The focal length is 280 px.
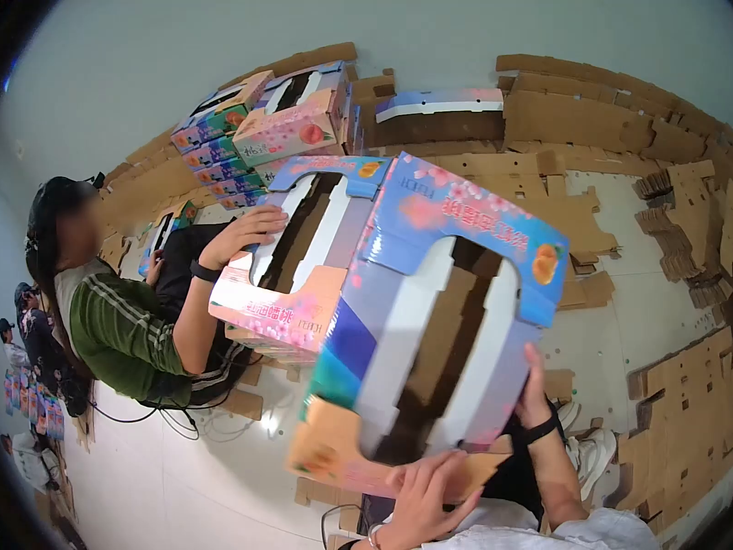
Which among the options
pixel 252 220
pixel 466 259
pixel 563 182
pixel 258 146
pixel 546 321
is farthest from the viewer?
pixel 563 182

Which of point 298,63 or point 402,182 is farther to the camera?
point 298,63

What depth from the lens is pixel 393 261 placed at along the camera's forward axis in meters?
0.286

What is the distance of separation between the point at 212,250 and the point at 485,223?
46.6 cm

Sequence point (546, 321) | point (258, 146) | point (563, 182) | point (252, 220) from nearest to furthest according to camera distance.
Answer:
point (546, 321) < point (252, 220) < point (258, 146) < point (563, 182)

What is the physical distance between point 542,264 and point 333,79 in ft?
2.251

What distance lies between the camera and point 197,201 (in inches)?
52.74

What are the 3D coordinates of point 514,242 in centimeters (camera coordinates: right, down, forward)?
(17.1, -3.7, 29.2)

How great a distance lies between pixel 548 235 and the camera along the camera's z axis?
29.6 cm

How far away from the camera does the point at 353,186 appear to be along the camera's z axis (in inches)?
20.10

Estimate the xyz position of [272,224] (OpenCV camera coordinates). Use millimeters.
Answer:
(-174, -93, 494)

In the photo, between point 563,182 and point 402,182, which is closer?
point 402,182

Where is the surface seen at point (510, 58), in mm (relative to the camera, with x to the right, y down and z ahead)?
(507, -798, 696)

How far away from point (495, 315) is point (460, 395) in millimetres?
100

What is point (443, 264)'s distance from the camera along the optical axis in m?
0.291

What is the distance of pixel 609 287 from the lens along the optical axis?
0.632 meters

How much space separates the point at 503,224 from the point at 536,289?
0.087m

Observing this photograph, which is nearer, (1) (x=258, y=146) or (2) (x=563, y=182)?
(1) (x=258, y=146)

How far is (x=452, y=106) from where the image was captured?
32.60 inches

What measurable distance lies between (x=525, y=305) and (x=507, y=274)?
0.141ft

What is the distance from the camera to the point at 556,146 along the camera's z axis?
37.33 inches

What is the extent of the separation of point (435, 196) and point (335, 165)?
33.3 centimetres

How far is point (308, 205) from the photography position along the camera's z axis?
0.643 metres
